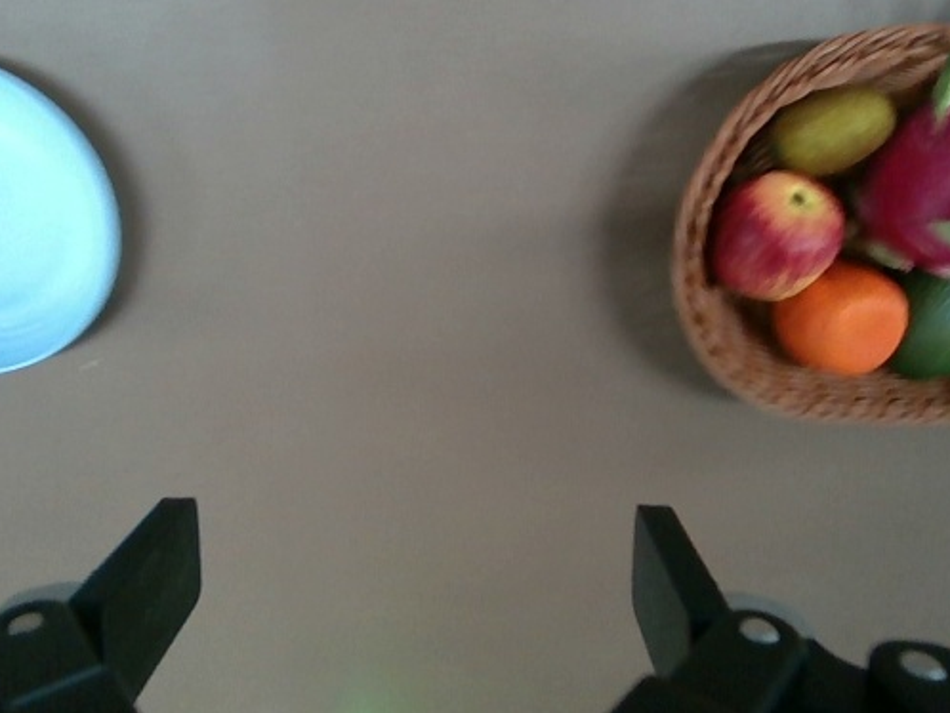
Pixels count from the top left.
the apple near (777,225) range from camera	41.3 cm
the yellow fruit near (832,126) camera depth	41.1 cm
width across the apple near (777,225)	6.9 cm
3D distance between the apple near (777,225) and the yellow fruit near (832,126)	6.3 cm
